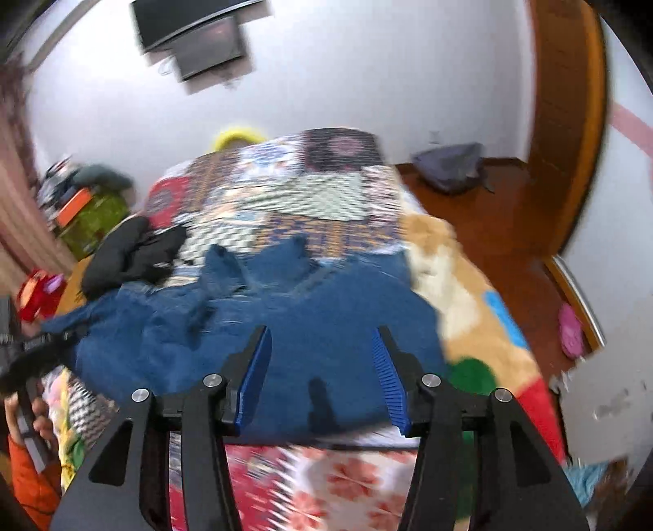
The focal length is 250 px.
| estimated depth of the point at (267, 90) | 111 centimetres. |
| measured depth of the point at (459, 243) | 104 centimetres. |
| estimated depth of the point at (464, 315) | 27 centimetres. |
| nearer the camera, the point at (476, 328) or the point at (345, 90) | The point at (476, 328). |
